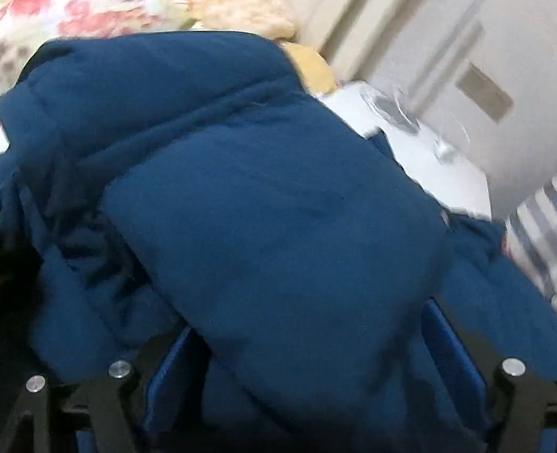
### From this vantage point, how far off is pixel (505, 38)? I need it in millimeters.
approximately 637 mm

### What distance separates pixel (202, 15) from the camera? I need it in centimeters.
approximately 60.2 cm

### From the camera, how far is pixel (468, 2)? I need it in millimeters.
approximately 632 mm

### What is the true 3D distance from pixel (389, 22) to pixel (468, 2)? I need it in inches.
approximately 9.8 in

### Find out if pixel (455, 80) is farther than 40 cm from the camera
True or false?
true

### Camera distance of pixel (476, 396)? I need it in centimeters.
approximately 6.1 cm

